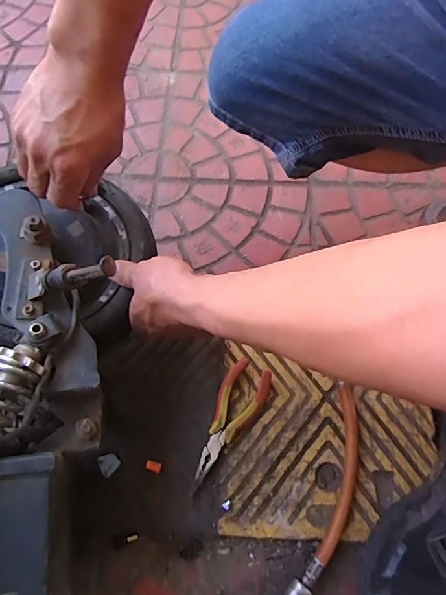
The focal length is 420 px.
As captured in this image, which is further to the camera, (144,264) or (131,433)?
(131,433)

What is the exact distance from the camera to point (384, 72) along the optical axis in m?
0.37

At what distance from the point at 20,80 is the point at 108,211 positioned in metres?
0.50

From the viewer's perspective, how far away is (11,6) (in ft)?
2.86

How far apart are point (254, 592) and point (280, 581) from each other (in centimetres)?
3.2

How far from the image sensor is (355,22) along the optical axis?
0.37 metres

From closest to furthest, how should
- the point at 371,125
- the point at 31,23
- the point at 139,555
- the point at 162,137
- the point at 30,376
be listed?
1. the point at 30,376
2. the point at 371,125
3. the point at 139,555
4. the point at 162,137
5. the point at 31,23

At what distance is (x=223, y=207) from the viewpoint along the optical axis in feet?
2.17

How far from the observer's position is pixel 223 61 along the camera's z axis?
17.20 inches

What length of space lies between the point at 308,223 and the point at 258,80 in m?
0.26

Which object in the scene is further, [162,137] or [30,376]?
[162,137]

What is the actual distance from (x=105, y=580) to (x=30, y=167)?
42.5cm

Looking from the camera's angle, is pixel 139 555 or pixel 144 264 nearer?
pixel 144 264

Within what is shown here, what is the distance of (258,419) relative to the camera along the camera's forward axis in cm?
48.8

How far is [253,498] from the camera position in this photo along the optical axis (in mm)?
466

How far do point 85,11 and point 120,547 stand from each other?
506 mm

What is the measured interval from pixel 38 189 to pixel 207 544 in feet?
1.34

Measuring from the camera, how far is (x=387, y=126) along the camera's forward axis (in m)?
0.39

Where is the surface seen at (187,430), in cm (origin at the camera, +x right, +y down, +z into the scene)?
(-4.2, 15.3, 48.5)

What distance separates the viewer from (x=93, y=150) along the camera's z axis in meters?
0.37

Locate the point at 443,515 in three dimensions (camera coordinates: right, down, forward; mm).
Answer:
(208, 206, 397)

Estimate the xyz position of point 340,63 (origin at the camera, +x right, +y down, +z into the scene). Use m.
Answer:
(0.107, -0.213, 0.384)

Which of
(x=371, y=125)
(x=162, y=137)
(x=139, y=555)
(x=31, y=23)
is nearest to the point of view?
(x=371, y=125)
